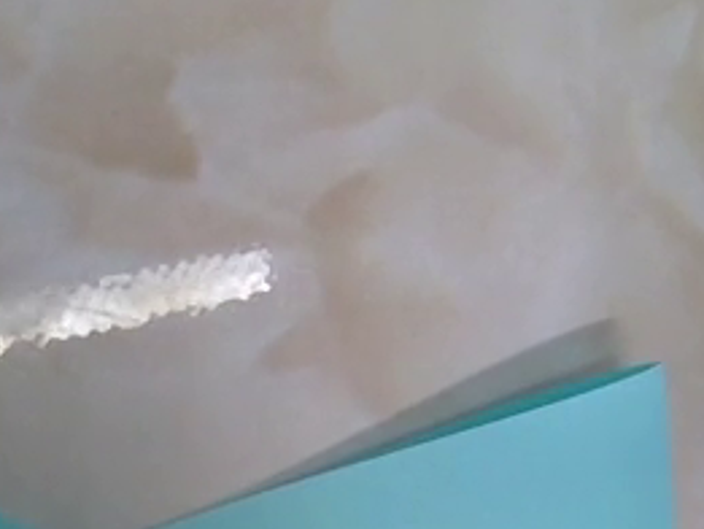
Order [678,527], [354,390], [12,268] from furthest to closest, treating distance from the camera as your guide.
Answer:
[678,527], [354,390], [12,268]

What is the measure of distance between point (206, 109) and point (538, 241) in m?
0.040

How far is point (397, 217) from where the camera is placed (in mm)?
101

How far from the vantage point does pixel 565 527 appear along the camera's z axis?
0.376ft

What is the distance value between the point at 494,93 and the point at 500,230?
0.013 m

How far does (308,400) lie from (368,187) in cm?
2.0

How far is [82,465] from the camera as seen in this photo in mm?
80

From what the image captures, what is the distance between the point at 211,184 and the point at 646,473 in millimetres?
64

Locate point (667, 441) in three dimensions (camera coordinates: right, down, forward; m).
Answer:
(0.036, 0.020, 0.125)

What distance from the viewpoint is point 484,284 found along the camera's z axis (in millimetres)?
107

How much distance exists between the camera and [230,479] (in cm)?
8.9

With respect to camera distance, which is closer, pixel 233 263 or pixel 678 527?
pixel 233 263

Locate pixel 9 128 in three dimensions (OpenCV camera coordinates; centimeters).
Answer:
(-2.5, -1.0, 7.8)

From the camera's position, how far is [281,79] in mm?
93

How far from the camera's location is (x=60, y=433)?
3.12 inches

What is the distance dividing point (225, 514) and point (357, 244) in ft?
0.089

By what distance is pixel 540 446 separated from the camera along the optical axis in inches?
4.42

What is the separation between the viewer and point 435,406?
0.103m

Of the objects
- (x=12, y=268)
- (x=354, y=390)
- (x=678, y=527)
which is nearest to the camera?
(x=12, y=268)

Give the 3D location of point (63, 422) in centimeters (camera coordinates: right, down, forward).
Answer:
(-2.2, 1.2, 8.0)

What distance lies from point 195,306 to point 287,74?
21 millimetres

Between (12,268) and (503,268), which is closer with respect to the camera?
(12,268)
